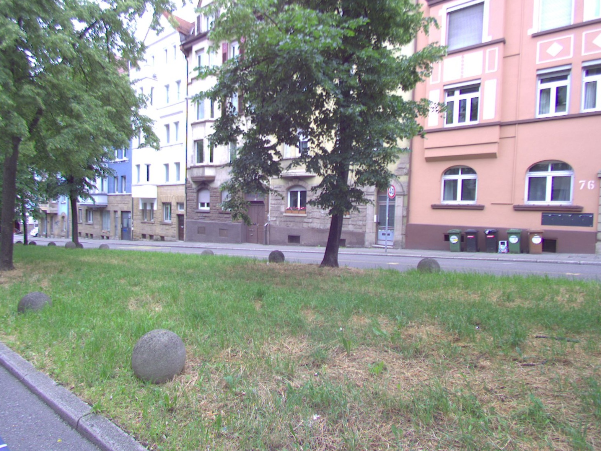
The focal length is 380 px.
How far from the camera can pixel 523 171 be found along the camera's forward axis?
51.4 ft

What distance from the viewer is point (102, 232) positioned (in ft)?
126

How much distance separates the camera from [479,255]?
1496 cm

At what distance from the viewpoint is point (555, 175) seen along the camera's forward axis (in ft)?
50.0

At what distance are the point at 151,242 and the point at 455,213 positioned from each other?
2532 cm

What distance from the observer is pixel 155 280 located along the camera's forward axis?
7.89 m

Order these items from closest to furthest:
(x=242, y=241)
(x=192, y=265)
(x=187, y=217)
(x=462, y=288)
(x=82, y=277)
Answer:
(x=462, y=288) → (x=82, y=277) → (x=192, y=265) → (x=242, y=241) → (x=187, y=217)

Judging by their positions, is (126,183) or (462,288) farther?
(126,183)

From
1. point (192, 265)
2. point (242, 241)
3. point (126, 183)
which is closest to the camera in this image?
point (192, 265)

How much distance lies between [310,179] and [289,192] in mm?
1931

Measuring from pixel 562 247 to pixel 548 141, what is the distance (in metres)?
3.90

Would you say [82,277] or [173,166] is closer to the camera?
[82,277]

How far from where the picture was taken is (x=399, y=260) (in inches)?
557

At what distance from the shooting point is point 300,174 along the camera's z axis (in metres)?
21.9

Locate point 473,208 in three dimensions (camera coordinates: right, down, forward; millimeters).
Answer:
(7259, -697, 16780)

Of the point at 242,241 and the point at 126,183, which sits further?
the point at 126,183

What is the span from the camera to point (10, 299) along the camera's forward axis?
21.4ft

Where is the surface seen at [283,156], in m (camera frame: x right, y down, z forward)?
(-0.40, -1.48, 8.46)

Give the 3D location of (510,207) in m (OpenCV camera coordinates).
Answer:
(8.35, -0.69, 15.96)

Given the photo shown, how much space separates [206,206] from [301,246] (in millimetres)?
9725

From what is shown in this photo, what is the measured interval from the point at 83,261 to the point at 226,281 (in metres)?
7.29

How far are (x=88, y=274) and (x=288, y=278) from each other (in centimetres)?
507

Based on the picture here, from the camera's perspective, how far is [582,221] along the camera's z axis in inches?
574
